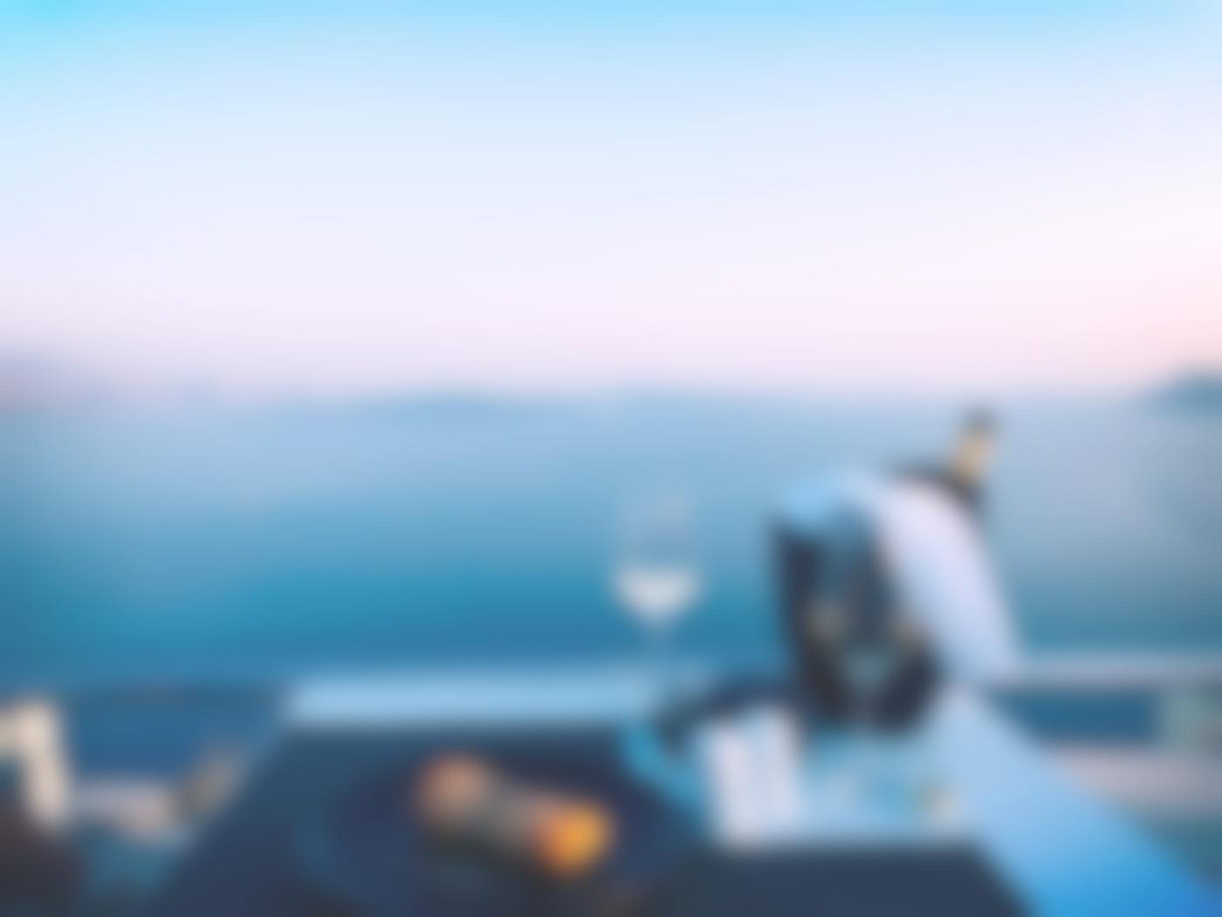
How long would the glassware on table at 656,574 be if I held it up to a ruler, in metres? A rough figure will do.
0.2
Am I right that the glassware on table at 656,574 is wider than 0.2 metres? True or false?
false
